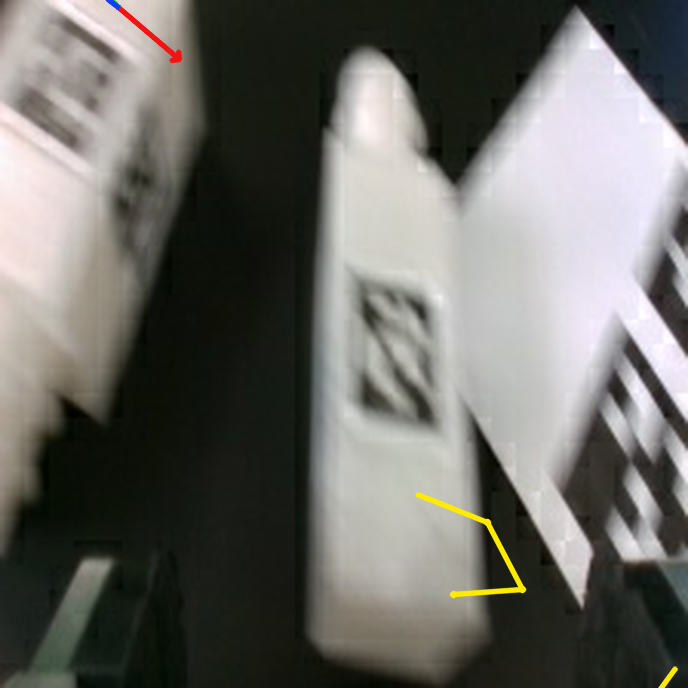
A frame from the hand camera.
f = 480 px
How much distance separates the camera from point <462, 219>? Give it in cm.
Around 17.3 cm
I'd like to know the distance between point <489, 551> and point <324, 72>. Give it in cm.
Around 11.2 cm
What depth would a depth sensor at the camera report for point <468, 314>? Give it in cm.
Around 16.2 cm
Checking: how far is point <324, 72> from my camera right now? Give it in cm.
Around 18.3 cm
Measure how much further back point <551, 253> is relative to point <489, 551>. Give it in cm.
Around 3.6 cm
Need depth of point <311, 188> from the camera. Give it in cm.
Around 16.7 cm
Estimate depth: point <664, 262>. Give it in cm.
Around 18.3 cm
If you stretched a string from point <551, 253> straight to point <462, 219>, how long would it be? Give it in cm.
Around 3.3 cm
